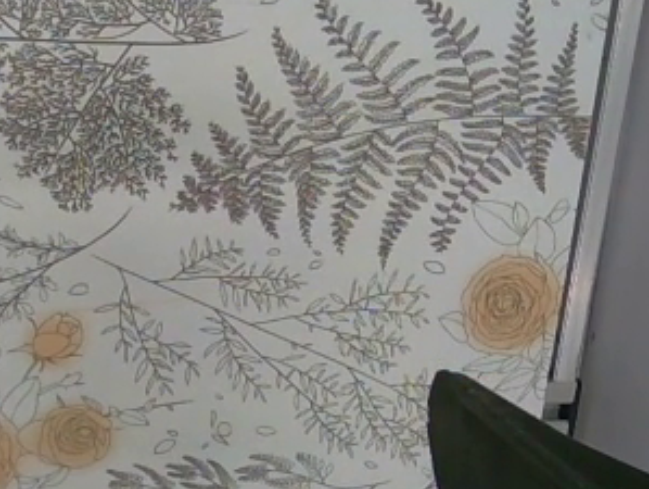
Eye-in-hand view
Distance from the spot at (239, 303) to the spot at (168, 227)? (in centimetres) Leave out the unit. 3.9
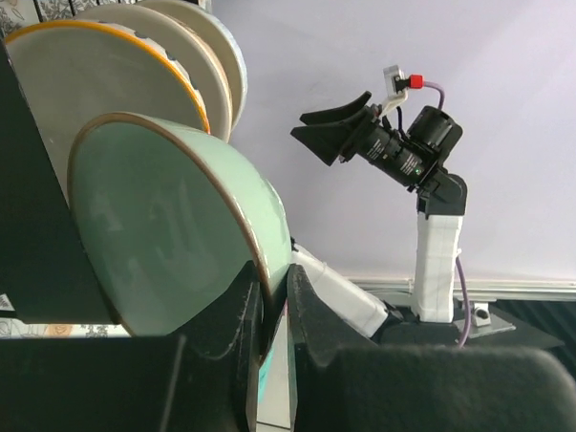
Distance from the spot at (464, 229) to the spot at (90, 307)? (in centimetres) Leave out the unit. 91.3
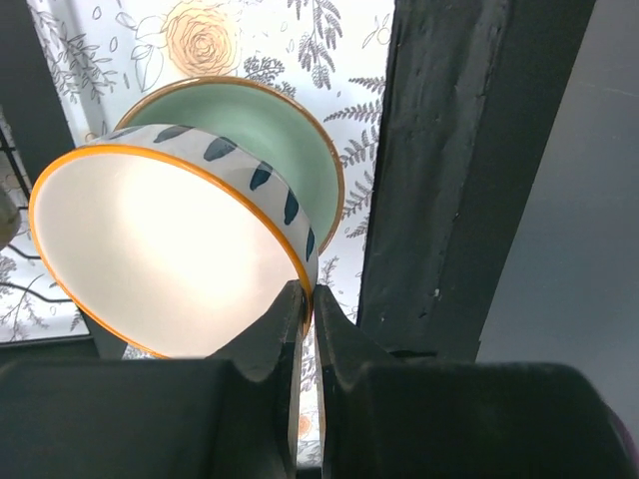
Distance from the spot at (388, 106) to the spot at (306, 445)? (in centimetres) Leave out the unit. 36.0
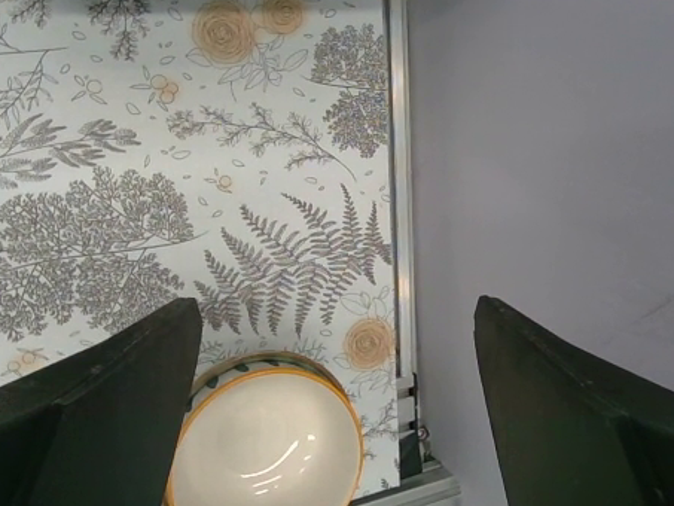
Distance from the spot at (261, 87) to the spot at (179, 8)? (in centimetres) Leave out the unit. 6.7
